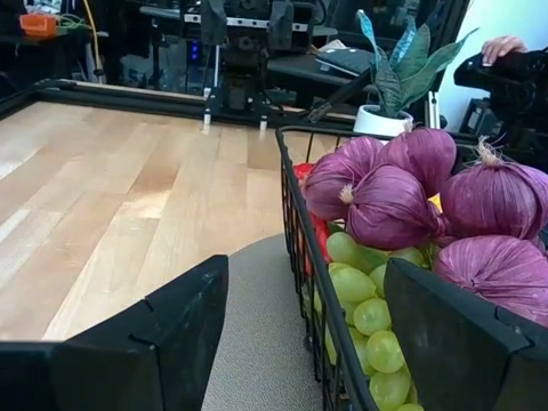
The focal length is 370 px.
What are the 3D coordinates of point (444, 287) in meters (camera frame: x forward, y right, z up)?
(0.082, 0.038, -0.018)

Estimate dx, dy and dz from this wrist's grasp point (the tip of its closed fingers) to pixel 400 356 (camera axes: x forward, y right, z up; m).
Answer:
(0.072, 0.052, -0.055)

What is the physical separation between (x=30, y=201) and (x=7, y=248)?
0.330ft

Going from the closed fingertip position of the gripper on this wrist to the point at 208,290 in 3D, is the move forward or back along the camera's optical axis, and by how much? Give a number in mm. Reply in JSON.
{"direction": "back", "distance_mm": 27}

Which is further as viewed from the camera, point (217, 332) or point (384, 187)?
point (384, 187)

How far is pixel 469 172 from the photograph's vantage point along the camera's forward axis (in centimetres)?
19.5

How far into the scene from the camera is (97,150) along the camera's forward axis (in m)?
0.620

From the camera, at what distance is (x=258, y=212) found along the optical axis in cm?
50.7

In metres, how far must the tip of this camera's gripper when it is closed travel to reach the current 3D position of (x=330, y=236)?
0.138

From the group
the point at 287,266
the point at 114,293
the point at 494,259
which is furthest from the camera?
the point at 287,266

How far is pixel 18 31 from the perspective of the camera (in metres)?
2.088

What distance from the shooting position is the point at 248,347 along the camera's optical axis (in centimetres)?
30.4

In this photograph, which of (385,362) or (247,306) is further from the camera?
(247,306)

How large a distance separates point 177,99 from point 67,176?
1.447 ft

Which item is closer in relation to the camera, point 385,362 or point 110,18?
point 385,362

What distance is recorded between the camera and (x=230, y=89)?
2.475 feet

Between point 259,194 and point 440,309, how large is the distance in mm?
486

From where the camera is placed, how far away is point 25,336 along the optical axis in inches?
11.03

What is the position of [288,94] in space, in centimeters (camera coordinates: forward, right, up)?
(133.6, 5.1, 40.1)

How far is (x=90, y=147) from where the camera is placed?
2.054ft

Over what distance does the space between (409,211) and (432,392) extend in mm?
138

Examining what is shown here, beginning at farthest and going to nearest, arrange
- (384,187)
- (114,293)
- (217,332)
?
(114,293) → (384,187) → (217,332)

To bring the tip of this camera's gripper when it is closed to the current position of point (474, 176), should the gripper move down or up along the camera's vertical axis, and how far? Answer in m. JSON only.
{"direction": "up", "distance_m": 0.035}

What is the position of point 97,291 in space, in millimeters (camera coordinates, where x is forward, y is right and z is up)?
(334, -160, -78)

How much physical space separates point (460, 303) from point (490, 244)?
11.4 centimetres

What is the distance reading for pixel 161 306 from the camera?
72mm

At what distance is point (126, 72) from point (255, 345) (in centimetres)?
316.0
